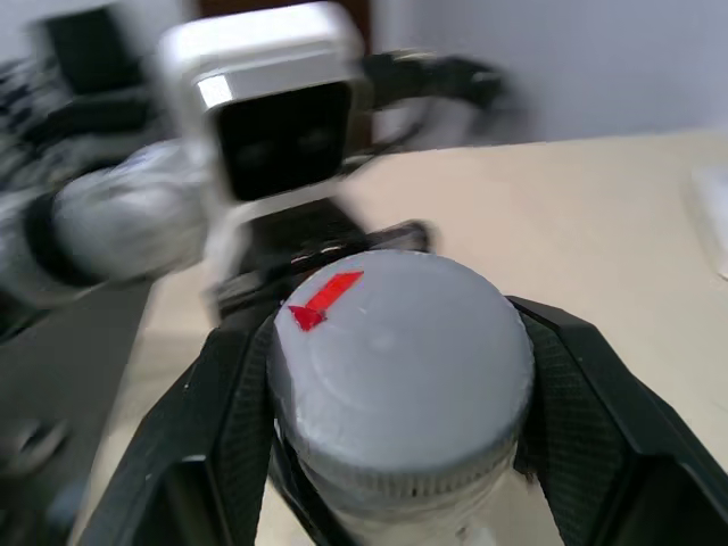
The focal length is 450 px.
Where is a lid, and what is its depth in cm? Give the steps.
Position in the image: (399, 365)
Opposite edges: (272, 354), (529, 393)
Span in the image = √((529 − 272)² + (393 − 354)²) = 260 px
Actual span ≈ 4.3 cm
Depth = focal length × actual span ÷ span in the image = 450 × 4.3 ÷ 260 = 7.4 cm
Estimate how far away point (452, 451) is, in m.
0.066
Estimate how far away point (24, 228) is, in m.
0.229
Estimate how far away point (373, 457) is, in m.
0.065
